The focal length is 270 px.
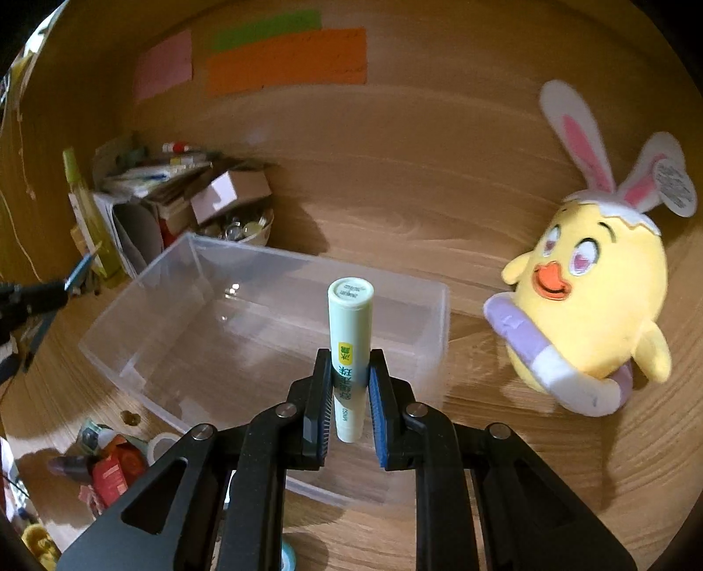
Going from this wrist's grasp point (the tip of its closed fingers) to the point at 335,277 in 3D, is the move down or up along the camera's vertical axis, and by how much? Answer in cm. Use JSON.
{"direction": "up", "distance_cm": 4.8}

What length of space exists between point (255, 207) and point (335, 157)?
0.118m

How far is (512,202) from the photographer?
23.3cm

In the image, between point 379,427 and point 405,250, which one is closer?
point 379,427

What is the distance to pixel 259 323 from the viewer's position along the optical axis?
26.1 cm

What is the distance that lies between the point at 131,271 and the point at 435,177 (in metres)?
0.390

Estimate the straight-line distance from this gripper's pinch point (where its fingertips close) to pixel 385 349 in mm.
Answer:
120

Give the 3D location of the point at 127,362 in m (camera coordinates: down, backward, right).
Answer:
(0.065, -0.183, -0.200)

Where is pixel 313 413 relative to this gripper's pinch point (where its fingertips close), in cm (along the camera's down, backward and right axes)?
(0.1, 5.2, -1.1)

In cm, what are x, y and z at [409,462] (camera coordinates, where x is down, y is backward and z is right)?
(4.8, -6.3, 1.8)

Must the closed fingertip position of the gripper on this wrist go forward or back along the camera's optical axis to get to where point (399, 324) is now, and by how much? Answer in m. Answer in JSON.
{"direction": "forward", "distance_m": 0.105}

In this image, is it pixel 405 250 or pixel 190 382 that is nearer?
pixel 190 382

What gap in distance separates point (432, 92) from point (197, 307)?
32.7cm

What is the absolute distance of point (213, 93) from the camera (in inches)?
9.79

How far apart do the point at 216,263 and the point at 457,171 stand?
0.861 ft

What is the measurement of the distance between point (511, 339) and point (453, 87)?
22.5 centimetres

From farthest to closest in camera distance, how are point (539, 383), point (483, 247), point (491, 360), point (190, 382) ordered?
point (483, 247) > point (491, 360) > point (190, 382) > point (539, 383)

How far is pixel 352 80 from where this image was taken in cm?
20.8

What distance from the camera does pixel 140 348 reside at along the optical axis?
0.648 feet

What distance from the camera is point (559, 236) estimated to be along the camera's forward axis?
16.3cm

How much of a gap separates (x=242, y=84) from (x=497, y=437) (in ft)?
1.235

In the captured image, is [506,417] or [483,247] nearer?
[506,417]

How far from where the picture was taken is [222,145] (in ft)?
0.975

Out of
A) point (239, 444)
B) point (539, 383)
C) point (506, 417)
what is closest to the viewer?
point (239, 444)

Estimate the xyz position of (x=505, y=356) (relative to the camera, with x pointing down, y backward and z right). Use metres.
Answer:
(0.065, -0.232, 0.159)

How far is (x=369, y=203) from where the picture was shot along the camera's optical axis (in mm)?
294

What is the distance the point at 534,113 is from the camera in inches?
6.49
